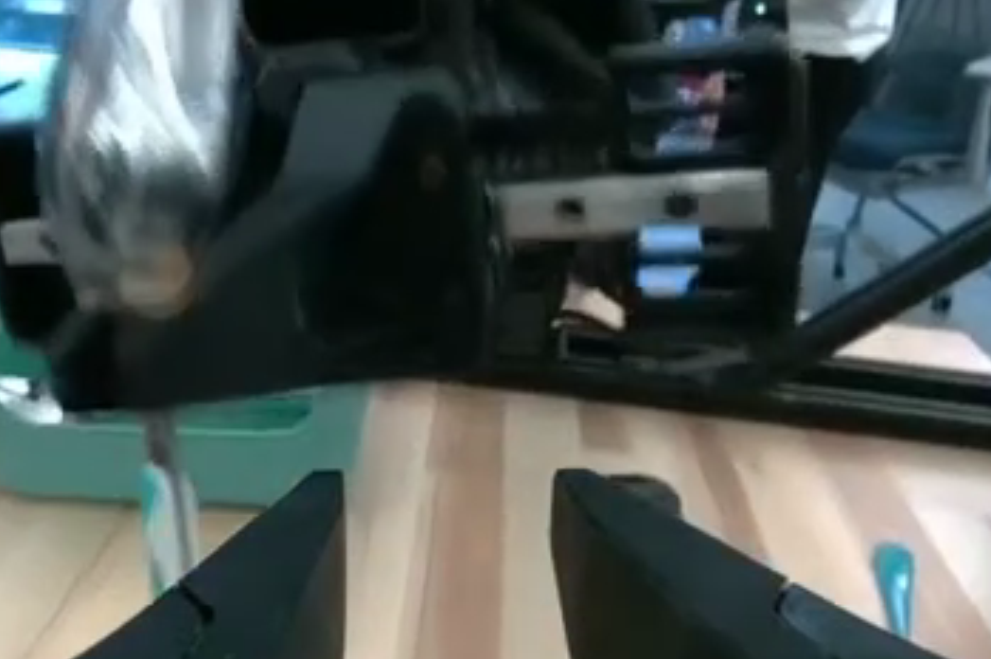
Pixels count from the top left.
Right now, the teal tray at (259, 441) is 31.7 centimeters from the gripper tips.
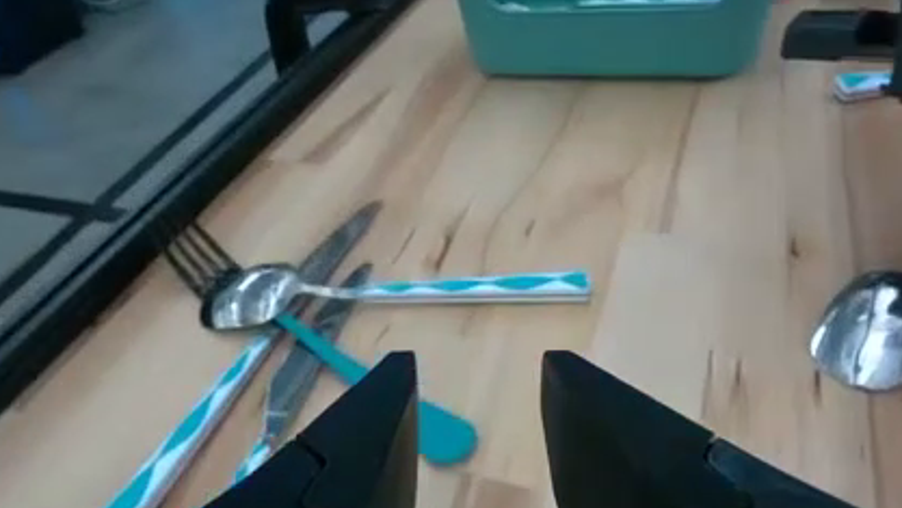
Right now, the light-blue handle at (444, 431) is 15.0 centimeters from the gripper tips.
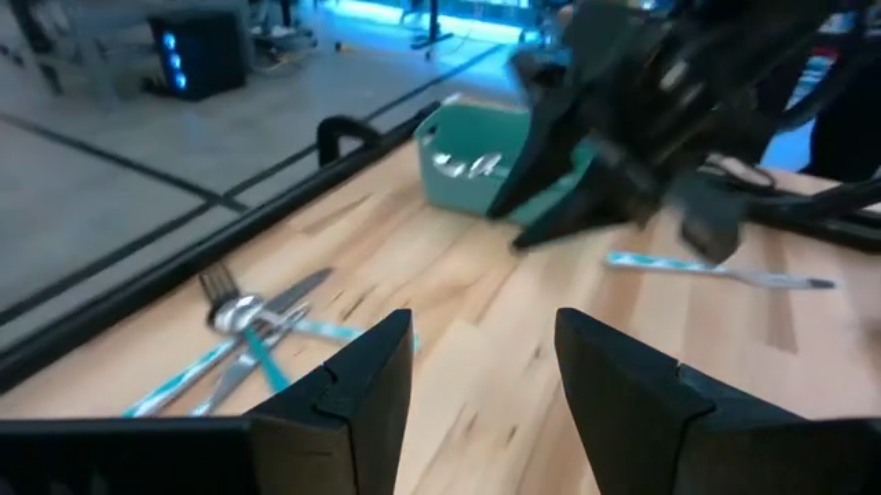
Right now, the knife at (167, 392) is 28.0 centimeters from the gripper tips.
